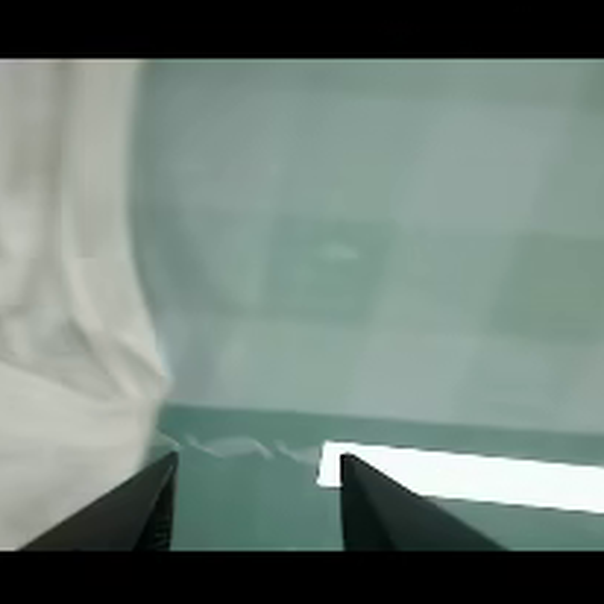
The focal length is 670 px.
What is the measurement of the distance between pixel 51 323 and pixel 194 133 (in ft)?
0.284

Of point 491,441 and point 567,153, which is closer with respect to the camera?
point 567,153

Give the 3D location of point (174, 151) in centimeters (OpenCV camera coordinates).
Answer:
(-3.9, -4.7, 20.8)

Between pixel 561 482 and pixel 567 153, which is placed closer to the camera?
pixel 567 153

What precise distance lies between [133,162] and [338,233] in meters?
0.069

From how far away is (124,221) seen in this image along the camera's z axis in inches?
8.58

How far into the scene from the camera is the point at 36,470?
26.5cm

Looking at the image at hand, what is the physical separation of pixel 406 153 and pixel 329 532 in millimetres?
165

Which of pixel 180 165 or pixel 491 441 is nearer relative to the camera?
pixel 180 165

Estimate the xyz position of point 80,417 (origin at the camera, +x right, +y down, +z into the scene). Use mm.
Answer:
(-86, 45, 254)

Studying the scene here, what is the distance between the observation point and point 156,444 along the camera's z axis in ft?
0.858

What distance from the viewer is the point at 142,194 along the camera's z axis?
0.214 meters

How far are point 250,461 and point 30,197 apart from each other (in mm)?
131

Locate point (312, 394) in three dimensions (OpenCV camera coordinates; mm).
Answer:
(4, 35, 253)

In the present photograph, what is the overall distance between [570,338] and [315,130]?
0.387ft

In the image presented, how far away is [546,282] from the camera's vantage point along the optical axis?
0.234 m

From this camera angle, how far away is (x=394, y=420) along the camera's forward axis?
0.261 meters

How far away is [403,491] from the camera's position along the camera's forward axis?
0.539 ft

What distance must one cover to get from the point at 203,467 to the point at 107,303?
8.1cm

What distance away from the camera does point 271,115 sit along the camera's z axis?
0.672ft

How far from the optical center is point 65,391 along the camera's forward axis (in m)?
0.248
